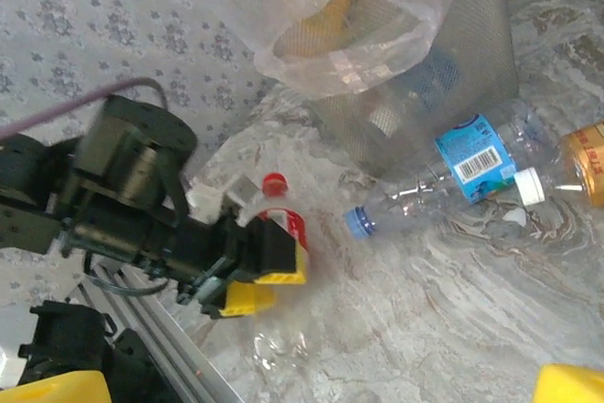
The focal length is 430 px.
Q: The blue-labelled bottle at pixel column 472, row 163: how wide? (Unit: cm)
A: The blue-labelled bottle at pixel column 472, row 163: about 6.4 cm.
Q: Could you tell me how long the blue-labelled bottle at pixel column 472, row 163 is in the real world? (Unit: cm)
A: It comes to about 19.6 cm.
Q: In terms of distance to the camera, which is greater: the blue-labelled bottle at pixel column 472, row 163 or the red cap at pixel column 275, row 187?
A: The red cap.
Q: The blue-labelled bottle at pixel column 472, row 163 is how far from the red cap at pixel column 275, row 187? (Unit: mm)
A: 241 mm
